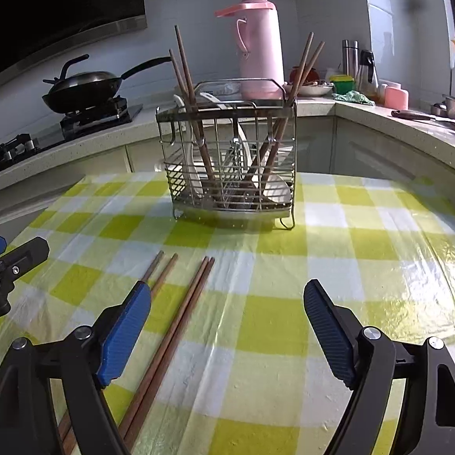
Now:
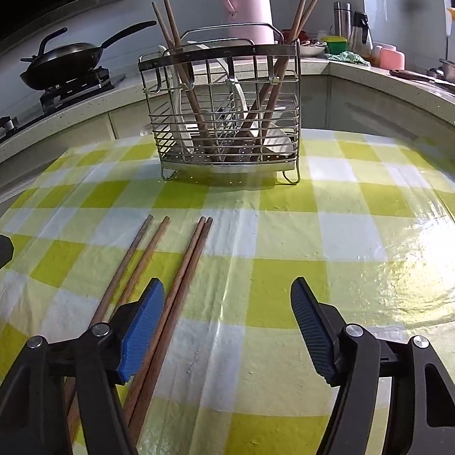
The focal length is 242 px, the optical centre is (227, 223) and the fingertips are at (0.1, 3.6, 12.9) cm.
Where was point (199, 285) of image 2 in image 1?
[200, 314]
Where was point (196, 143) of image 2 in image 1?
[205, 185]
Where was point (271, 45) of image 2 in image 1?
[271, 108]
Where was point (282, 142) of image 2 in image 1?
[279, 193]
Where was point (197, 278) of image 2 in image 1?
[198, 309]
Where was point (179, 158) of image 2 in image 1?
[189, 202]
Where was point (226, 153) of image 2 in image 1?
[230, 201]
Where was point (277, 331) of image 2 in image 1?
[260, 356]
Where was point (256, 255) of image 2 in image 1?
[249, 292]
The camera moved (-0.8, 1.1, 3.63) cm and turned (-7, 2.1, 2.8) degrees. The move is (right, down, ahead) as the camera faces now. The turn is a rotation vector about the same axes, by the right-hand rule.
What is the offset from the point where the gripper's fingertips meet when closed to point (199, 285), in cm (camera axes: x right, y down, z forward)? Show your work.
Match in image 1: (200, 314)
Lens distortion: small
Corrected for the turn = (200, 314) rotated by (7, -2.1, -2.8) degrees = (196, 283)
Shift in x = 196 − 199 = -3 px, too small to triangulate
Depth by eye ≈ 17.4 cm
Right of the camera = (x − centre x) × depth / focal length = (199 − 227) × 17.4 / 242 = -2.0 cm
Down from the camera = (y − centre y) × depth / focal length = (285 − 223) × 17.4 / 242 = 4.5 cm
From the fingertips = (right, down, depth) − fingertips = (-2.0, 4.5, 17.4) − (0.1, 3.6, 12.9) = (-2.1, 0.9, 4.5) cm
Between the fingers? no
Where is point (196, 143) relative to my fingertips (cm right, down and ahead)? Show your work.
Match in image 1: (205, 185)
Lens distortion: too large to triangulate
Depth by eye ≈ 25.1 cm
Right of the camera ≈ -3.3 cm
Down from the camera ≈ -8.7 cm
From the fingertips = (right, down, depth) − fingertips = (-3.3, -8.7, 25.1) − (0.1, 3.6, 12.9) = (-3.4, -12.3, 12.2) cm
Between the fingers? no
